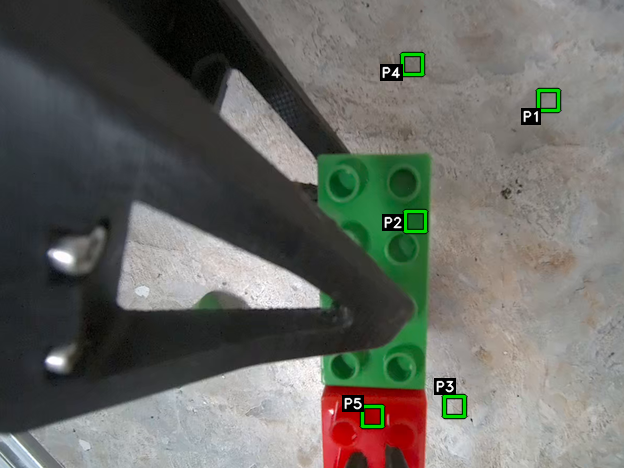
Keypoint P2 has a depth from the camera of 10 centimetres.
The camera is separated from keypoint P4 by 19 centimetres.
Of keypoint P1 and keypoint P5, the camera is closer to keypoint P5.
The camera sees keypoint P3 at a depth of 19 centimetres.
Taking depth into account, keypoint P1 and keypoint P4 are 7 centimetres apart.
